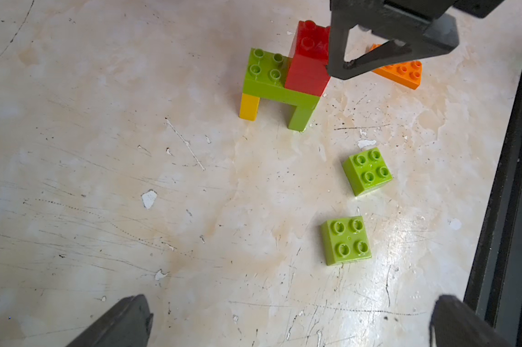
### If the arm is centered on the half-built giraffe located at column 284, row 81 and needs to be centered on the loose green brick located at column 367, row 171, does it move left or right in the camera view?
right

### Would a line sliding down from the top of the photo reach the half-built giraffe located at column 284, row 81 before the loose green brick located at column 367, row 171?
yes

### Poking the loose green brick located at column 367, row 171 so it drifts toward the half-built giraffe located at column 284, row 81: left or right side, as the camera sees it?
right

